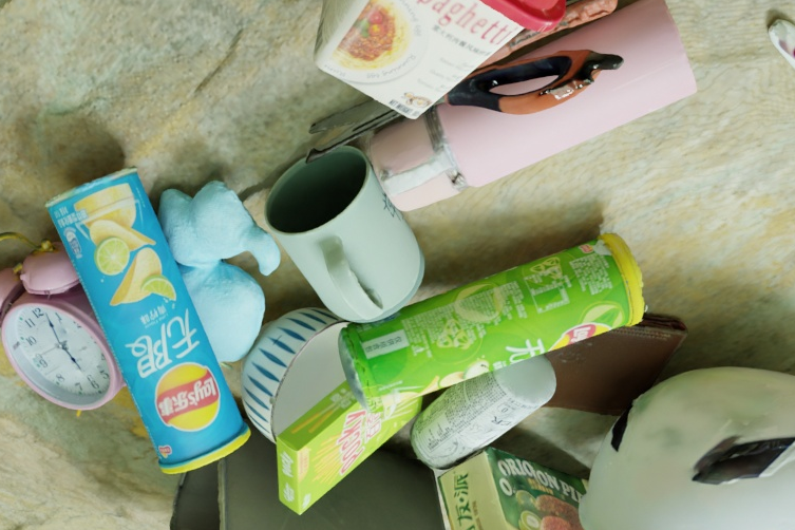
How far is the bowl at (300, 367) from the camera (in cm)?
78.2
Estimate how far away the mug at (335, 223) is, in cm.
67.7
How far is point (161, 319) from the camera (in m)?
0.656
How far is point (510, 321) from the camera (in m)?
0.687
